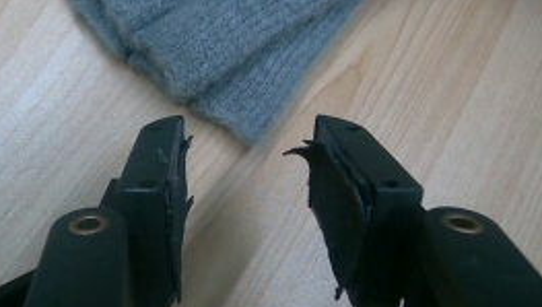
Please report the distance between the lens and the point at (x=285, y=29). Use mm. Approximately 143 millimetres
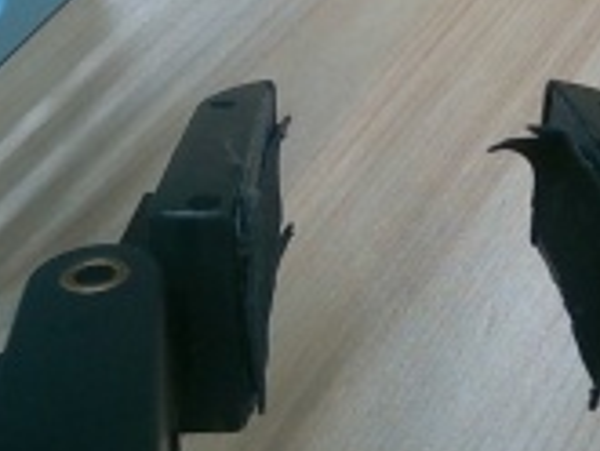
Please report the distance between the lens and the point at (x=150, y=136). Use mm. Approximately 154 millimetres
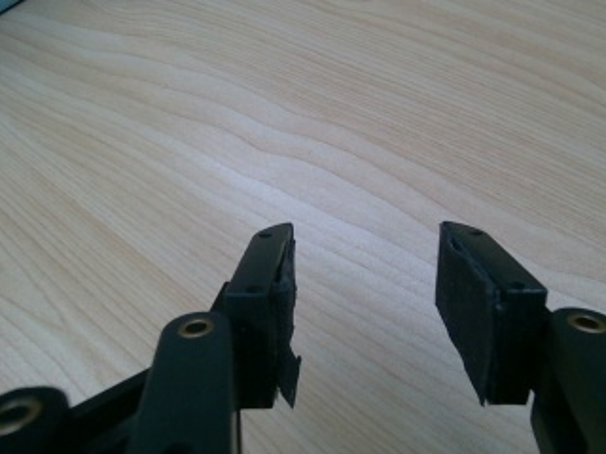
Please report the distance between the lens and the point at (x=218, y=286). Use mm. Approximately 163 millimetres
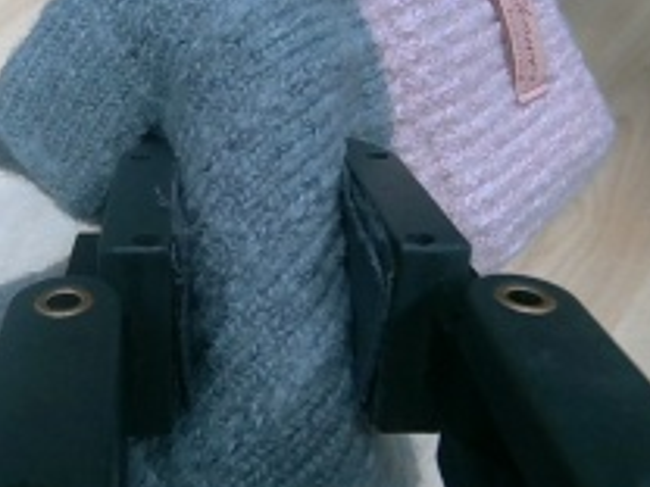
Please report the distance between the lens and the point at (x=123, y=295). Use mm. Approximately 77 millimetres
